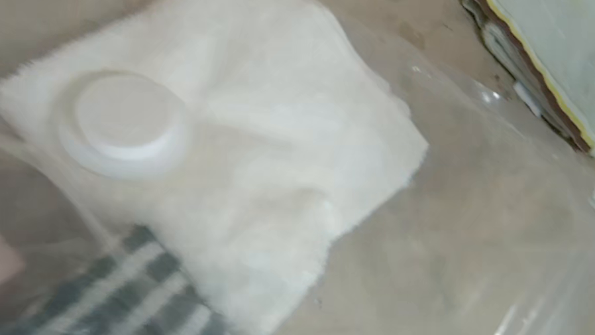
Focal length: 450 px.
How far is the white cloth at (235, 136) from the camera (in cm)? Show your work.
Real size ≈ 15.0 cm
Opposite edges: (111, 24), (344, 233)
Apparent size = √((344 − 111)² + (233 − 24)²) = 313 px
Depth = focal length × real size / apparent size = 450 × 15.0 / 313 = 21.6 cm
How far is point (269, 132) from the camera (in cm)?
22.3
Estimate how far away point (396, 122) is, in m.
0.26
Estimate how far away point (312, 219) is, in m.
0.22
